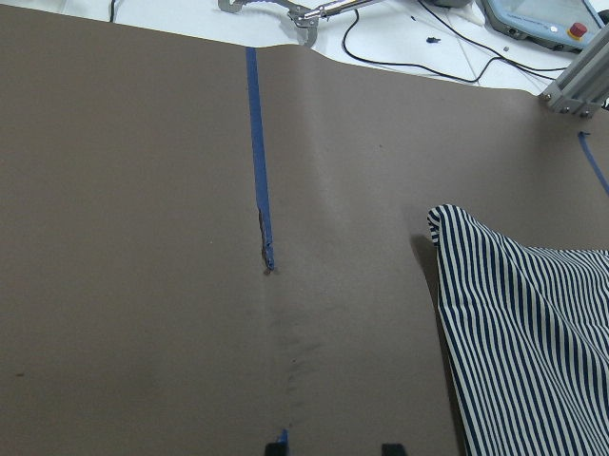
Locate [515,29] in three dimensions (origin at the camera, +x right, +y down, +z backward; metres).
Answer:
(0.394, -0.377, -0.828)

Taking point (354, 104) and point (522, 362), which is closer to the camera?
point (522, 362)

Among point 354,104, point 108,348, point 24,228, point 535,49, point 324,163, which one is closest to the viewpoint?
point 108,348

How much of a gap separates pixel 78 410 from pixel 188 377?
2.39 inches

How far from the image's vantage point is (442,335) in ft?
1.105

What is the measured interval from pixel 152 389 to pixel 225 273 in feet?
0.289

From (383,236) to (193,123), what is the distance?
7.34 inches

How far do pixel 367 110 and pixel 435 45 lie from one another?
1.309ft

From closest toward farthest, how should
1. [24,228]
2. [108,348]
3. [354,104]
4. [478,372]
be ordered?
[108,348] → [24,228] → [478,372] → [354,104]

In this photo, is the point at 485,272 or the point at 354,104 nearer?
the point at 485,272

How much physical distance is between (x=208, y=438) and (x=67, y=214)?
175 mm

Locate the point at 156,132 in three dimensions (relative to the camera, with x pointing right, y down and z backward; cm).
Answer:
(-12.0, -8.0, -35.8)

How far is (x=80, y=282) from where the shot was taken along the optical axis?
279 millimetres

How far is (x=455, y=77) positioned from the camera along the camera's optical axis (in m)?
0.719

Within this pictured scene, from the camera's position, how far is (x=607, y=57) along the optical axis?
0.468 metres

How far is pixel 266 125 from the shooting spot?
0.396 meters

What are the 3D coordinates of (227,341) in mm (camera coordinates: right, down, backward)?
(-50, 72, -286)

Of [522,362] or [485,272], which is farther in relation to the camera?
[485,272]

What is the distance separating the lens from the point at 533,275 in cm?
38.0

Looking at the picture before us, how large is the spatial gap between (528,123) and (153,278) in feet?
1.487

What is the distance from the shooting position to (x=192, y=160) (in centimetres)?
35.3

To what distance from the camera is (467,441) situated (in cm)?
29.4

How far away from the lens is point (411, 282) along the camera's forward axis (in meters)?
0.354
